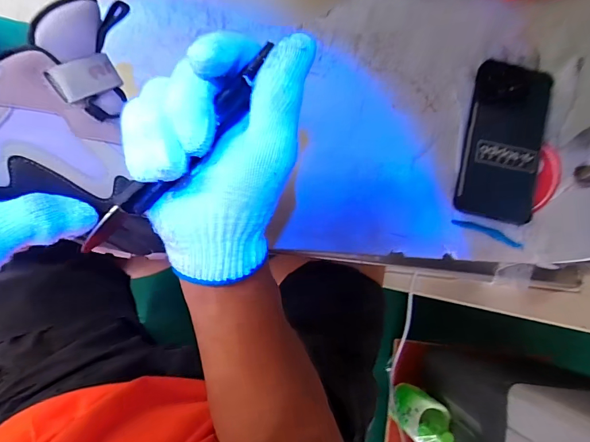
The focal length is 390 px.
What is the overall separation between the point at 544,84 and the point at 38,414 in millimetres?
639

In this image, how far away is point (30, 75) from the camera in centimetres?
23.1

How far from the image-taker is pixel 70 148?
24.3 centimetres

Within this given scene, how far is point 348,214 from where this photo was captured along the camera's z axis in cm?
40.3

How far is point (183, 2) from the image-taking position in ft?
1.28

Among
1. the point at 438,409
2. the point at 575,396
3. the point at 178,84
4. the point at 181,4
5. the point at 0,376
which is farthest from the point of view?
the point at 438,409

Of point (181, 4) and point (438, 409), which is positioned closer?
point (181, 4)

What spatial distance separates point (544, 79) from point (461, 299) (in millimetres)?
397

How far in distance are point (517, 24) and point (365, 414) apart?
1.659ft

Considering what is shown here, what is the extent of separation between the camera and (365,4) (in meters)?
0.41

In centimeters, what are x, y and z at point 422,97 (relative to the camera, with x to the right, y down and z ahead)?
(13.6, -13.1, 41.5)

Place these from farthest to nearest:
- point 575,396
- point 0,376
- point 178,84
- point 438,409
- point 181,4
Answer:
point 438,409 → point 575,396 → point 0,376 → point 181,4 → point 178,84

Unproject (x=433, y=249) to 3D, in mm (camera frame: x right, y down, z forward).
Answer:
(143, 30, 404)

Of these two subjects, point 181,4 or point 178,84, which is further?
point 181,4

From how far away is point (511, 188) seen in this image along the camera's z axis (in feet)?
1.33

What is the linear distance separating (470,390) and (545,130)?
66.1 cm

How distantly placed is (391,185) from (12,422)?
467 mm

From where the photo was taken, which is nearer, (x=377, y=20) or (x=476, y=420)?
(x=377, y=20)

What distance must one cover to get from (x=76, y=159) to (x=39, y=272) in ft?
1.08

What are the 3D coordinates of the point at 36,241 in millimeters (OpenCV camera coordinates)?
(-154, 12, 232)

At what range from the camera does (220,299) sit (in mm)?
266

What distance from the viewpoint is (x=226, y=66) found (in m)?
0.21

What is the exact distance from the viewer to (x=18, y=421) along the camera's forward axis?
409 millimetres
